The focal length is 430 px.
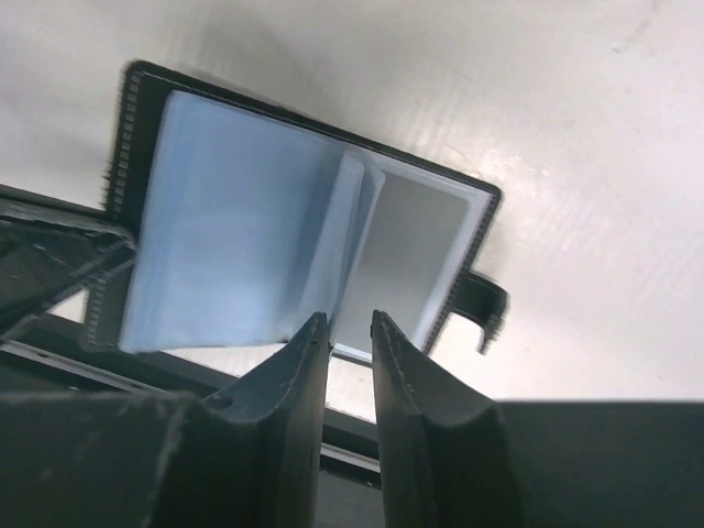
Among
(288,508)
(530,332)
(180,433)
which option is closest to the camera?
(180,433)

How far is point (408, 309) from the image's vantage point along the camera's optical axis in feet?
0.652

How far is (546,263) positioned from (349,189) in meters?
0.100

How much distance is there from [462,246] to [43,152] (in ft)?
0.608

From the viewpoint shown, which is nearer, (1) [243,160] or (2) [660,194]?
(1) [243,160]

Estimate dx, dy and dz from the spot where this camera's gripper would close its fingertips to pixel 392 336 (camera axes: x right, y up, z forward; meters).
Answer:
(0.012, 0.000, -0.033)

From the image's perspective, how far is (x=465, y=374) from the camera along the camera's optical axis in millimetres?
220

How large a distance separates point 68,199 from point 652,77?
0.253 metres

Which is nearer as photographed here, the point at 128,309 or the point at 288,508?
the point at 288,508

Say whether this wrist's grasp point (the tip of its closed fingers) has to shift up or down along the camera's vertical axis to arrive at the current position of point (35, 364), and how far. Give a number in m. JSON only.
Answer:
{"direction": "down", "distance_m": 0.031}

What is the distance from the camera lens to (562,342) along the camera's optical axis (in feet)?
0.699

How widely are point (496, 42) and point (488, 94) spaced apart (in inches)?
0.75

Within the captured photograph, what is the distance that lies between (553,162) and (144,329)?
0.178m

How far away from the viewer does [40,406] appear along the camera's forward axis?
0.033 m

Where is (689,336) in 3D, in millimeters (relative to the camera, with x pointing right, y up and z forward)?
(168, -33, 212)

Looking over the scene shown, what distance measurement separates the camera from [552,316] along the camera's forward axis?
208 mm

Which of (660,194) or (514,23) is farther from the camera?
(660,194)

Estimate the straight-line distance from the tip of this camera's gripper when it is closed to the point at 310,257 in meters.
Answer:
0.043

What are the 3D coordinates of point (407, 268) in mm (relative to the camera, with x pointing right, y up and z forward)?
(24, 0, 191)

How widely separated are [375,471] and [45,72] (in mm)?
249

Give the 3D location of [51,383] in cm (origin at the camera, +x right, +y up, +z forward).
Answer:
(-15.6, -5.8, 21.9)

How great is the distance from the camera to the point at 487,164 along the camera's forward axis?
0.184 metres

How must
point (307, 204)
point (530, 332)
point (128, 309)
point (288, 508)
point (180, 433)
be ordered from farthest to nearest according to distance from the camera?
point (530, 332) > point (307, 204) > point (128, 309) > point (288, 508) > point (180, 433)

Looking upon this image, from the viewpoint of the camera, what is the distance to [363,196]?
6.61 inches

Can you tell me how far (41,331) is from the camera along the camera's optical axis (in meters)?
0.216

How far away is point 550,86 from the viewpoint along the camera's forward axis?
0.173 meters

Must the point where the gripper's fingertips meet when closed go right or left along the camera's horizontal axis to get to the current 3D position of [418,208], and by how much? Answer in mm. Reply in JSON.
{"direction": "right", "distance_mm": 29}
